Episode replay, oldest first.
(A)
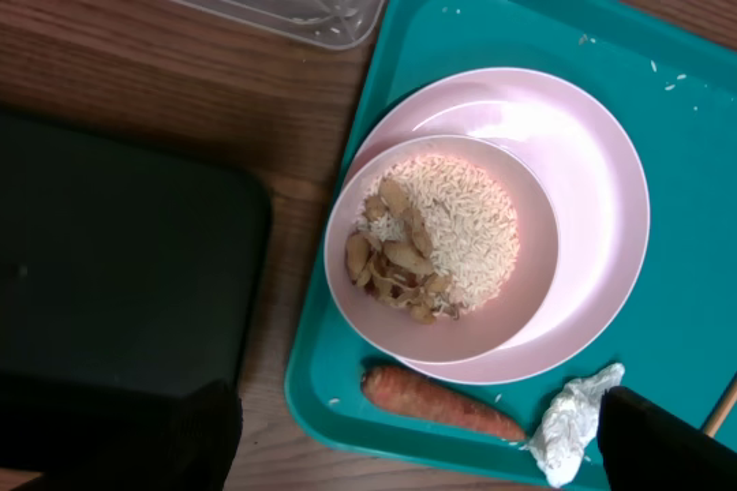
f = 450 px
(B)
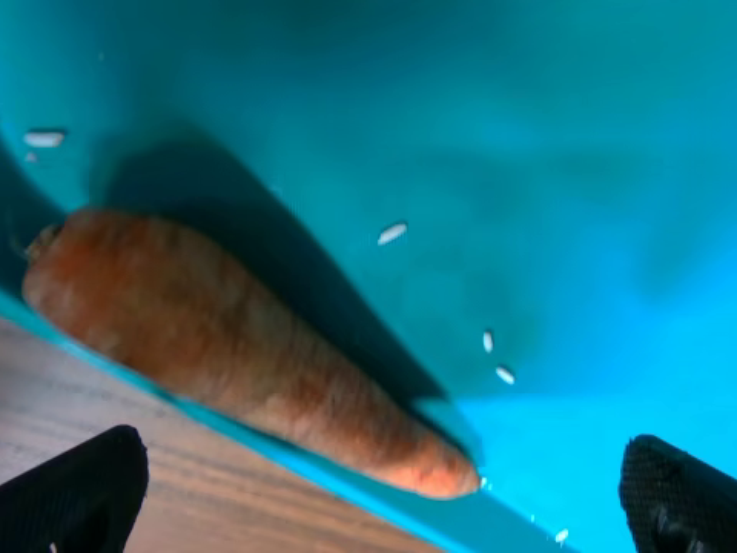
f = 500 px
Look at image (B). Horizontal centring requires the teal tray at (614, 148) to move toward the left.
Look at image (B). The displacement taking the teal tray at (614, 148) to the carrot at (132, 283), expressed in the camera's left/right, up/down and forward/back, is 3 in left, 1 in down and 1 in back.
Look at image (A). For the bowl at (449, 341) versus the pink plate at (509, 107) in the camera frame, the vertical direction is down.
